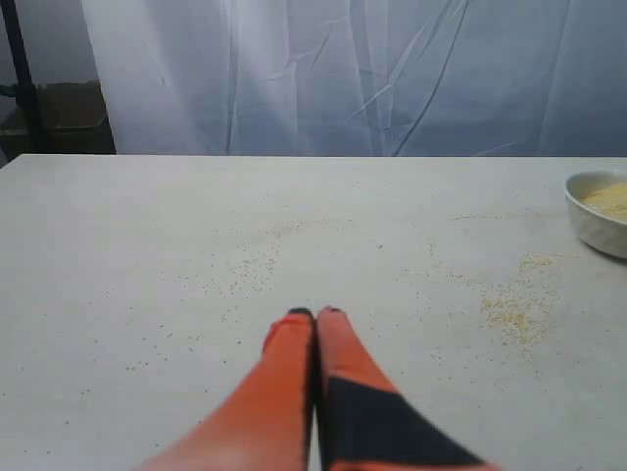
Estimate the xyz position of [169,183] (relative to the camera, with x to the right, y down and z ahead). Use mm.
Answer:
(-184, -40, 626)

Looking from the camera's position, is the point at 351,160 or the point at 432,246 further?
the point at 351,160

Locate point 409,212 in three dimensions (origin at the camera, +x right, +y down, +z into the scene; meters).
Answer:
(0.113, -0.001, 0.556)

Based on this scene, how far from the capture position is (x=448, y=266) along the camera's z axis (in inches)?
18.27

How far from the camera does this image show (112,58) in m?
0.753

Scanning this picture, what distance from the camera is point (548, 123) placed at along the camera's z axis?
79.8 cm

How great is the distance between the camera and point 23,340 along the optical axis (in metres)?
0.383

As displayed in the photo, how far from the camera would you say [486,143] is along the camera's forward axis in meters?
0.823

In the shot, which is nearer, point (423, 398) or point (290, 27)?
point (423, 398)

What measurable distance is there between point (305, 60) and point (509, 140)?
1.206 feet

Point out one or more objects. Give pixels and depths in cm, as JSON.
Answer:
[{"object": "brown box", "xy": [70, 107], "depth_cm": 86.5}, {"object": "dark upright pole", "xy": [22, 78], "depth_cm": 74.3}]

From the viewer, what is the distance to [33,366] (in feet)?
1.183

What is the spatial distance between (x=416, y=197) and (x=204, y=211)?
0.837 feet

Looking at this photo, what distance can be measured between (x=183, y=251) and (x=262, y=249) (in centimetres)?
7.9

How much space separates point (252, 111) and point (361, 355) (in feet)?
2.444

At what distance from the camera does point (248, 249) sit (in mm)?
491

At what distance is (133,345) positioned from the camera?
378mm

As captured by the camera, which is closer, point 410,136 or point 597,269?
point 597,269
